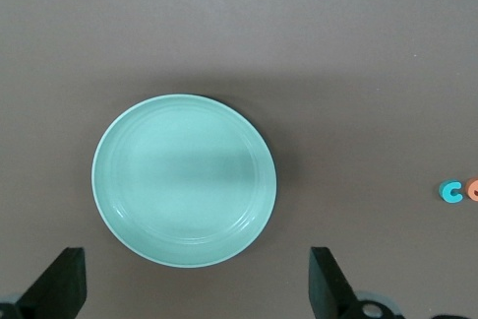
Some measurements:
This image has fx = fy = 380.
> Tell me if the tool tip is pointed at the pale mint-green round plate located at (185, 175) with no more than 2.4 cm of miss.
no
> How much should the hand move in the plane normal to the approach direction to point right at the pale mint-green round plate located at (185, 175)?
left by 3.2 cm and down by 3.2 cm
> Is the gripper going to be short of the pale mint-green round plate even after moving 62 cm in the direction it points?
no
